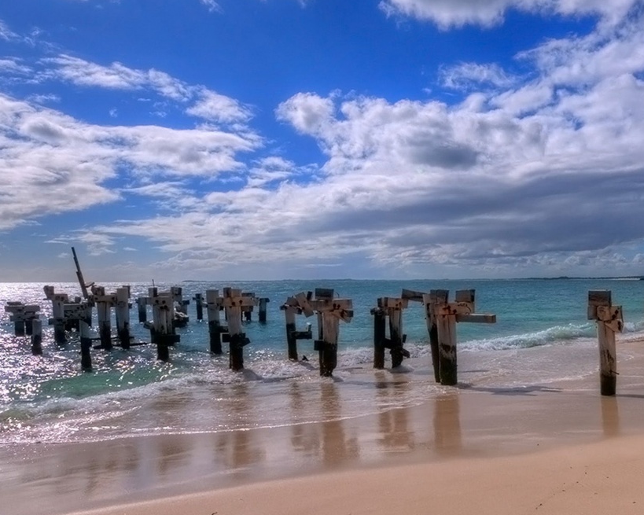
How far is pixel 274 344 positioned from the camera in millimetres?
24961

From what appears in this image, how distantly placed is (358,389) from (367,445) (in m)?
5.39

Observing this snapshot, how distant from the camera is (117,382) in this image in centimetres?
1606

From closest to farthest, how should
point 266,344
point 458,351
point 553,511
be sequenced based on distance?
point 553,511
point 458,351
point 266,344

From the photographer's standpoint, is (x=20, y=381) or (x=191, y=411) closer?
(x=191, y=411)

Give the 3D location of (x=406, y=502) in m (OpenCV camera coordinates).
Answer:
(0.70, 2.04, 4.84)

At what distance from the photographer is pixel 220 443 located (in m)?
7.97

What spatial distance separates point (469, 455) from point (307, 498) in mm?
2151

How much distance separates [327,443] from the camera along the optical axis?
7.51 m

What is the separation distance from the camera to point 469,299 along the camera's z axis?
1255cm

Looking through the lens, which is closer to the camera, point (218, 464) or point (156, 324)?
point (218, 464)

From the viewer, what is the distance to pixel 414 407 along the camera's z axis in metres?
9.93

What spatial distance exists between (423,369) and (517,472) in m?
10.3

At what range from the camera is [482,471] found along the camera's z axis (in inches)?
222

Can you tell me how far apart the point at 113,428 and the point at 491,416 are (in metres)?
5.83

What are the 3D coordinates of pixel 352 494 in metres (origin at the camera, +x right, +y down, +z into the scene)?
(0.27, 2.08, 5.15)

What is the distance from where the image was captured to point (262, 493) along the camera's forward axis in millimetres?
5378

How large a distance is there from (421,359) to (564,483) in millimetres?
12617

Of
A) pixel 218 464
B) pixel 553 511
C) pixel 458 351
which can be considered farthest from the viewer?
pixel 458 351

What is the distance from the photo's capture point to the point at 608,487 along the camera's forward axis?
4.85 metres

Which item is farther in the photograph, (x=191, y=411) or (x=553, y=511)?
(x=191, y=411)

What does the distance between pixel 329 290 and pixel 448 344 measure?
15.1 feet

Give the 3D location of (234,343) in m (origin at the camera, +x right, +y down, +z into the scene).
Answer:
(-2.46, 2.50, 17.27)
